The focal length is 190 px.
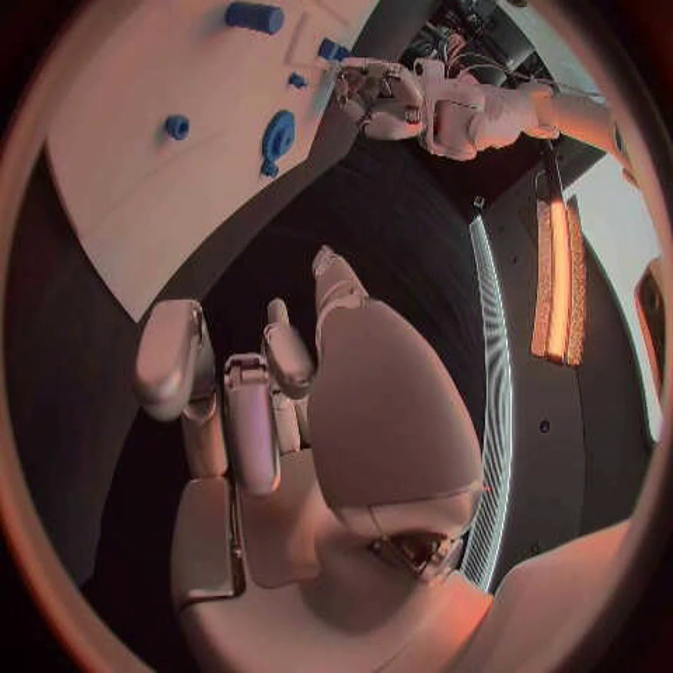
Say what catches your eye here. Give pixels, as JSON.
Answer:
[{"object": "board", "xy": [126, 196]}]

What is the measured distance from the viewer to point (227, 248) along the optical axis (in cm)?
28.3

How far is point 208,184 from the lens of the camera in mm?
149

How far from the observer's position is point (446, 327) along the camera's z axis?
3.737 feet

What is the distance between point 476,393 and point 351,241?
1.23 metres

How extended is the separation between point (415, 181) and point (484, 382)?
171.3 cm

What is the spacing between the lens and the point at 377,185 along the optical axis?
1263 millimetres

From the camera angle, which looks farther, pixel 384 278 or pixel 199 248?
pixel 384 278

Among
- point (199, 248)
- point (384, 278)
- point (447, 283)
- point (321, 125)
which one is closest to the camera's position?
point (199, 248)

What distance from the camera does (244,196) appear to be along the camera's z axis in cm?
23.2

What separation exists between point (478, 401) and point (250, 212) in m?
1.61

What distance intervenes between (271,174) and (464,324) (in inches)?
61.12

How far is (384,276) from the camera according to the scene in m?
0.99

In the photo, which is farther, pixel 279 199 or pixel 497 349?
pixel 497 349

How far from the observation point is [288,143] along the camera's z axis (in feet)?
0.69

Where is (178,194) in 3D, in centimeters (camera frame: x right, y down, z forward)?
(-13.7, -10.3, 11.9)

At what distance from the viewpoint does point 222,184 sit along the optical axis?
0.558 ft

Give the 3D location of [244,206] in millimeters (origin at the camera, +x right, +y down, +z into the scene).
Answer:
(-139, -167, 259)
